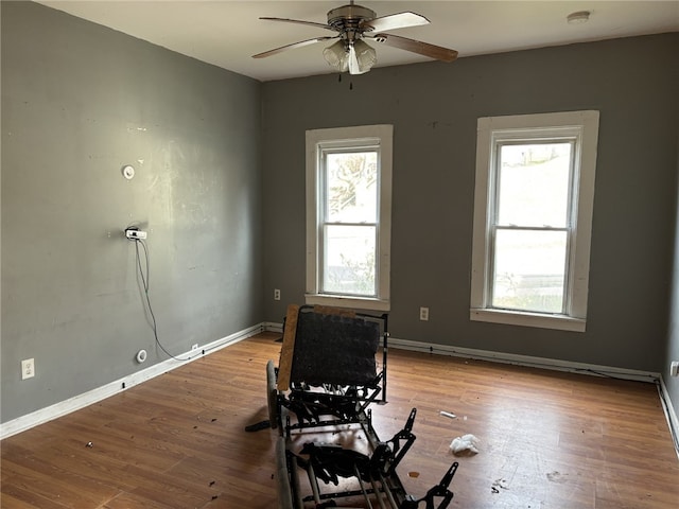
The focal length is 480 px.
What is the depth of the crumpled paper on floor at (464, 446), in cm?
261.7
